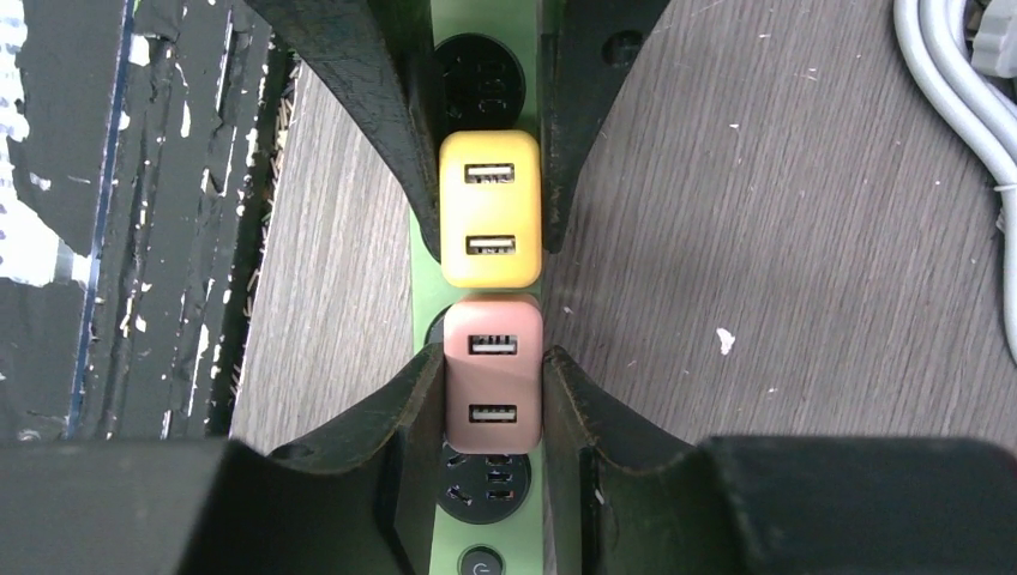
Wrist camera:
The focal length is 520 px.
The yellow plug at 492,246: how long?
(A) 2.0 centimetres
(B) 3.9 centimetres
(C) 7.9 centimetres
Answer: (B) 3.9 centimetres
Tell me the width of the yellow plug at 492,246 in the real world.
(A) 2.5 centimetres
(B) 1.3 centimetres
Answer: (A) 2.5 centimetres
Is the socket at 485,488 nearer to the camera than the yellow plug at 492,246, or the other way round?
(A) the socket
(B) the yellow plug
Answer: (B) the yellow plug
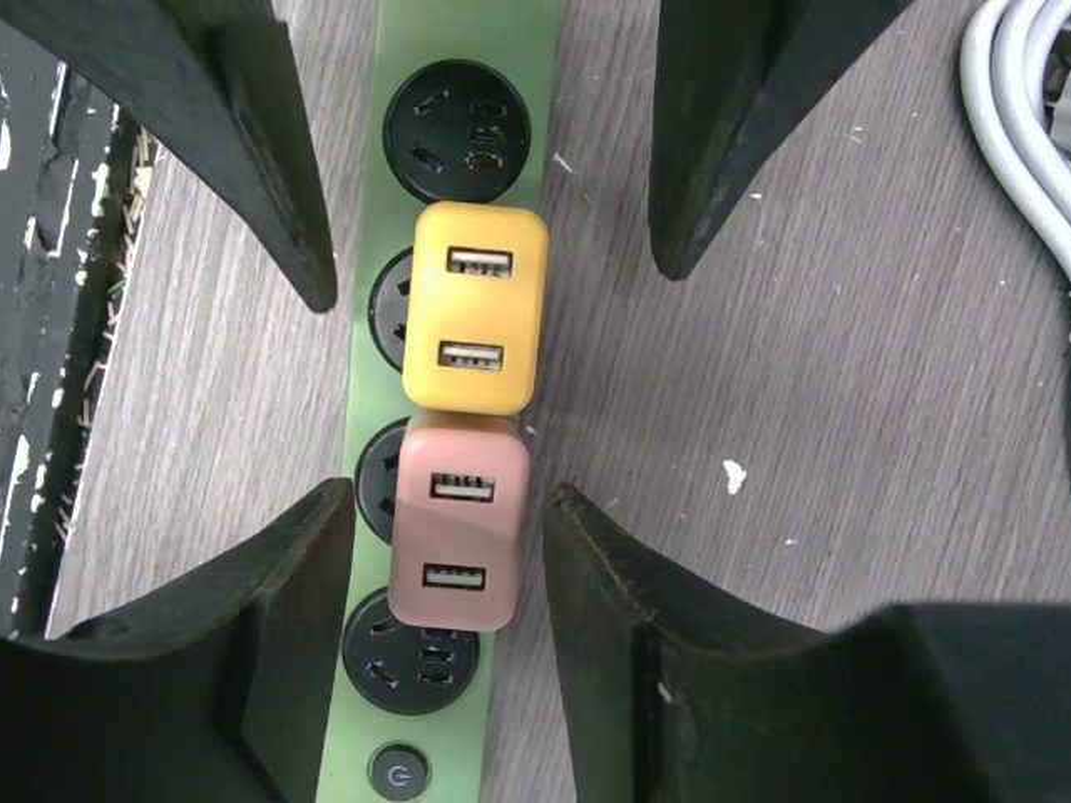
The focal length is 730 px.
Is the green strip at 494,32 nearer to the camera than the yellow plug at 479,243, or the other way round?
(A) the green strip
(B) the yellow plug
Answer: (B) the yellow plug
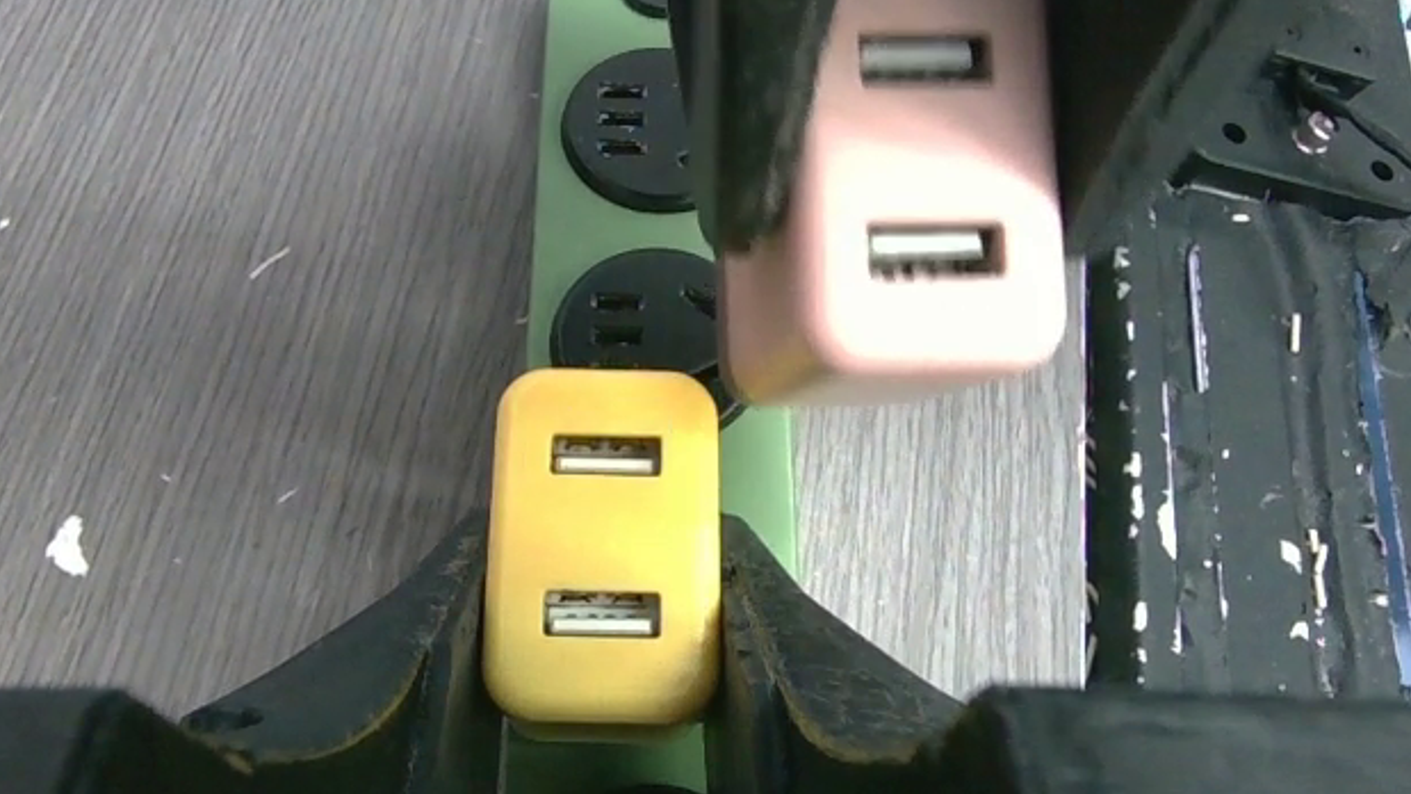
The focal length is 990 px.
Is the socket at 623,119 nearer to the camera than the yellow plug at 602,551, or the other way round?
(A) the yellow plug
(B) the socket
Answer: (A) the yellow plug
